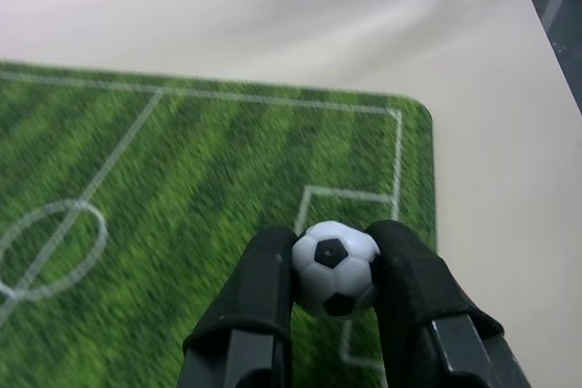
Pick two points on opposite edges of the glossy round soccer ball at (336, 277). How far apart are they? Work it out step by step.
True size ≈ 2.1 cm
Edge pixels: (336, 222), (336, 318)
Apparent size = 318 - 222 = 96 px
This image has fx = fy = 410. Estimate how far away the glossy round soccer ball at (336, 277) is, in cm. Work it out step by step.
Depth = focal length · true size / apparent size = 410 · 2.1 / 96 = 9.0 cm
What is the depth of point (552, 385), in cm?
10.6
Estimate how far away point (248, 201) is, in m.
0.152
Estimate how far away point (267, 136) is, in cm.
17.5
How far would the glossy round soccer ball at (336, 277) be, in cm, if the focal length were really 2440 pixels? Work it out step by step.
Depth = focal length · true size / apparent size = 2440 · 2.1 / 96 = 53.4 cm
